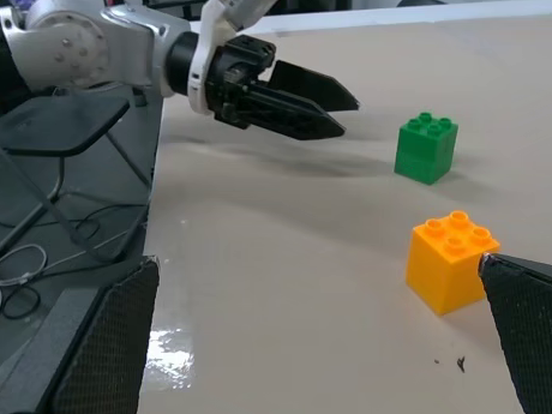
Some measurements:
Q: What's farther from the viewpoint: the yellow-orange cube near [448, 261] or pixel [306, 187]?
A: Pixel [306, 187]
Q: i need the depth for pixel [159, 77]
Give it in centimeters.
A: 36cm
Q: Find the depth of pixel [135, 347]. Give it in centimeters.
A: 8cm
Q: Depth of pixel [438, 328] from the viewer? Give it in centimeters.
A: 23cm
